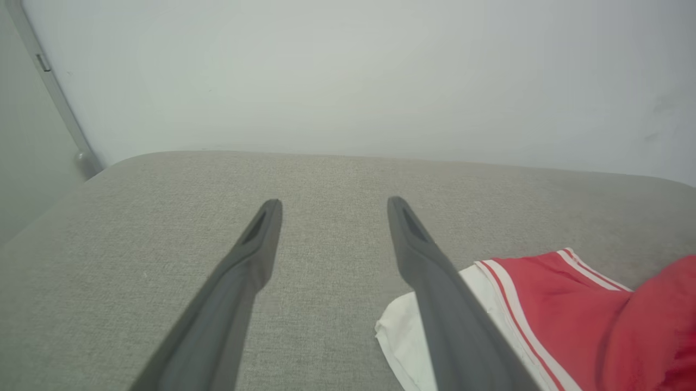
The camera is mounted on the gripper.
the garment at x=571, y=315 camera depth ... 0.207 meters
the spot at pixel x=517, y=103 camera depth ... 0.586 meters
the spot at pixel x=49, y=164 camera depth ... 0.560 meters
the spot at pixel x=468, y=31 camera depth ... 0.509 meters
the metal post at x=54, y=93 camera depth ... 0.556 meters
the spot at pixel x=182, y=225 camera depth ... 0.292 meters
